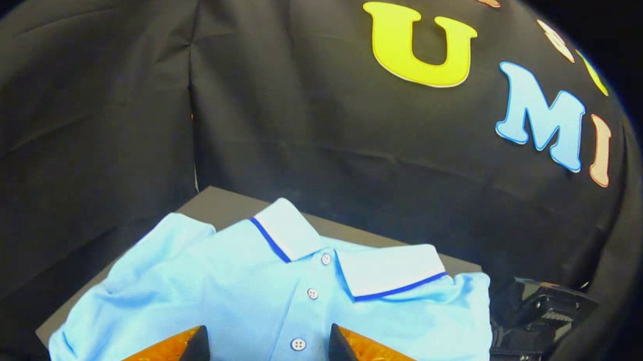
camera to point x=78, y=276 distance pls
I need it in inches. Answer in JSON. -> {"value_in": 16.8}
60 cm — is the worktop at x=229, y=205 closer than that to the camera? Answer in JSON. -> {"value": true}
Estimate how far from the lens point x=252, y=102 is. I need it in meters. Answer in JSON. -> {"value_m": 0.669}
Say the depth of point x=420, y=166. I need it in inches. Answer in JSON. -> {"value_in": 28.0}
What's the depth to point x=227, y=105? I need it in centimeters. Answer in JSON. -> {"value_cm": 66.6}
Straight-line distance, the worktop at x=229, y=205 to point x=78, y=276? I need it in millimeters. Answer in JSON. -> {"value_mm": 626}
